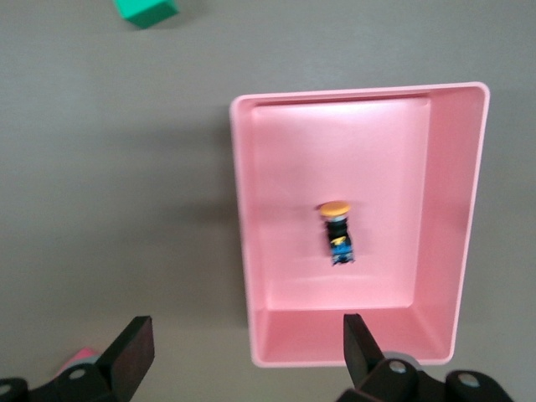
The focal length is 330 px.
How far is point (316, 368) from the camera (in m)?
0.523
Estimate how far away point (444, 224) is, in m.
0.386
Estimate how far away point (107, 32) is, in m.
0.384
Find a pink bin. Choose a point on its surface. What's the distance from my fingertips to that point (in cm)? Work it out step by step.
Where the fingertips would meet: at (248, 320), depth ≈ 16.4 cm
Pink bin: at (395, 152), depth ≈ 41.3 cm
Forward = object depth − fingertip depth = 41.3 − 16.4 = 24.9 cm
Right of the fingertips ≈ 17.1 cm
Down from the fingertips ≈ -12.3 cm
Total distance = √(forward² + right² + down²) = √(24.9² + 17.1² + (-12.3)²) = 32.6 cm
